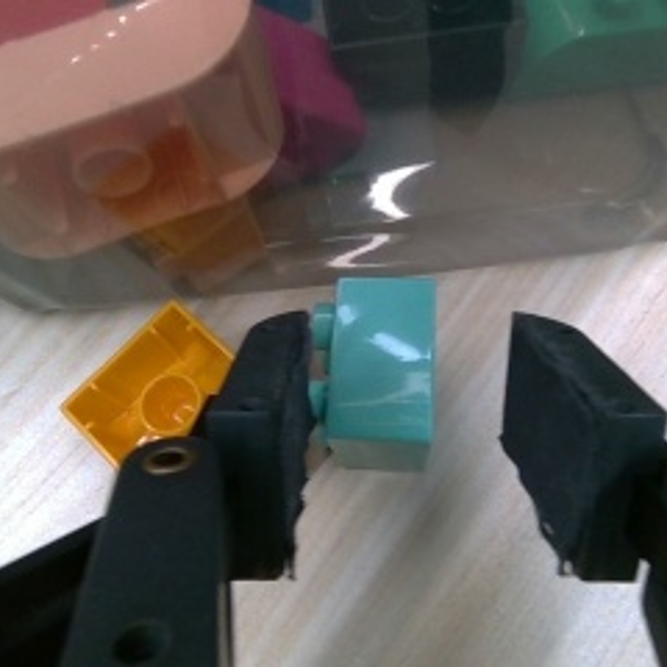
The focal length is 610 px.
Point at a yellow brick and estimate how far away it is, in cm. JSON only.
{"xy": [148, 384], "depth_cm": 13.0}
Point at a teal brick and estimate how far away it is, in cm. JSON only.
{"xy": [376, 376], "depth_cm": 10.9}
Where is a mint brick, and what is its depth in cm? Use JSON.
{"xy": [607, 37], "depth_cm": 7.8}
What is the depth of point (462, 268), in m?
0.148
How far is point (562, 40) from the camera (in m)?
0.077
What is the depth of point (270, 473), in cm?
7.5
